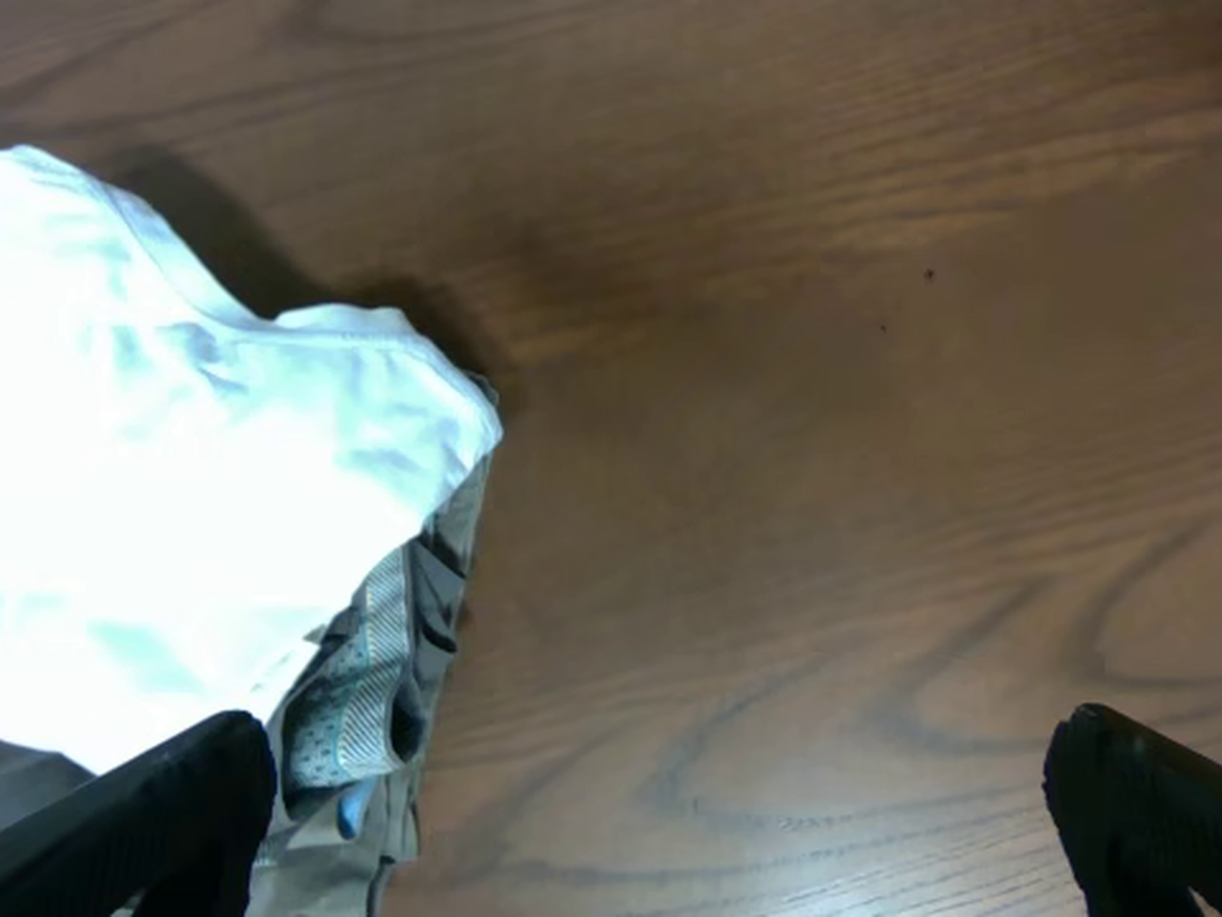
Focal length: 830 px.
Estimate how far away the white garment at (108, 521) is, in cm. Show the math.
True size ≈ 19.2 cm
Edges: (10, 739), (216, 282)
Apparent size = √((216 - 10)² + (739 - 282)²) = 501 px
Distance = focal length × true size / apparent size = 830 × 19.2 / 501 = 31.8 cm
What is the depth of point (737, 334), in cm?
42.9
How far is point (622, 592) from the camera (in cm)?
40.6
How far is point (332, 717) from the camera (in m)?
0.323
